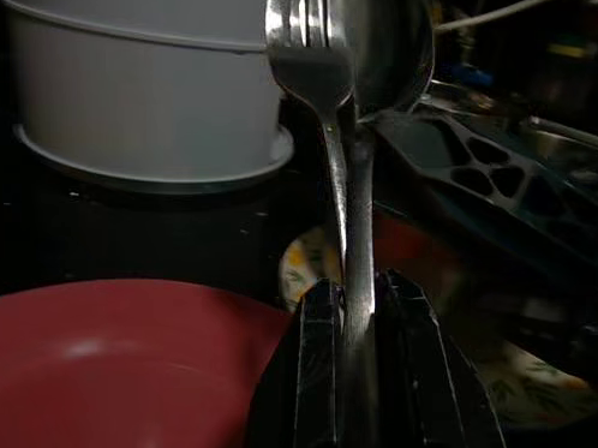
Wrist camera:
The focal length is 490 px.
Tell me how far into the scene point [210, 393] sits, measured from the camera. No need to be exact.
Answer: about 8 in
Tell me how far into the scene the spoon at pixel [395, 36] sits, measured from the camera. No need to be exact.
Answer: about 5 in
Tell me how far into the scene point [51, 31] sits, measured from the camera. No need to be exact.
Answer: about 12 in
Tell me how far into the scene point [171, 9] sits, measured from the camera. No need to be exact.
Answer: about 12 in
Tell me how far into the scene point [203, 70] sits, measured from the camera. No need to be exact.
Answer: about 13 in
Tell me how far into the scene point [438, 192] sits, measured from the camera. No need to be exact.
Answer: about 5 in
